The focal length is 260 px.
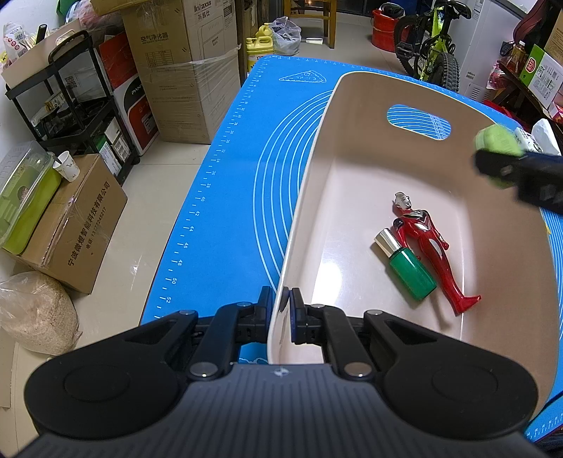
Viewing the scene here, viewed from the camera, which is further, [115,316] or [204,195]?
[115,316]

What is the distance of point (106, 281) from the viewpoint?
0.681 m

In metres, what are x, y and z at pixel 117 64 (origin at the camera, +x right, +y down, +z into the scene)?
(-0.569, -0.565, 0.624)

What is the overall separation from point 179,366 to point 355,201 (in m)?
0.256

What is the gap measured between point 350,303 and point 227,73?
1.004 metres

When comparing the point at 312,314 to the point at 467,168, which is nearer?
the point at 312,314

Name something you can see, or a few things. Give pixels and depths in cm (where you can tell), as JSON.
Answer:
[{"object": "sack", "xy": [33, 312]}, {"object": "tin", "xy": [498, 143], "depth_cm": 12.4}, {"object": "green bottle", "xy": [408, 270], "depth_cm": 22.1}, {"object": "beige bin", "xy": [352, 116], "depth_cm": 26.4}, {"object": "blue mat", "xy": [225, 197], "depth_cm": 28.3}, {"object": "black shelf cart", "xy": [67, 109]}]

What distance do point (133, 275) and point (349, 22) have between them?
2.838 metres

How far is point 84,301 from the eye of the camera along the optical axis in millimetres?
644

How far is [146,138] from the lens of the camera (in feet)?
3.093

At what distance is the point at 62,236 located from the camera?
53.0cm

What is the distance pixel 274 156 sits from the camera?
0.316 meters

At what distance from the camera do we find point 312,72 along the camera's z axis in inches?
17.51

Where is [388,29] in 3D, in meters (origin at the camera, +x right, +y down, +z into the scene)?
(0.793, -1.521, 1.433)

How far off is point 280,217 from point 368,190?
0.109 metres

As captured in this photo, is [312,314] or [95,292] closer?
[312,314]

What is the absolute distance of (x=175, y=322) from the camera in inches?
3.02

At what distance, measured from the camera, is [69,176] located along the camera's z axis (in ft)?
1.896
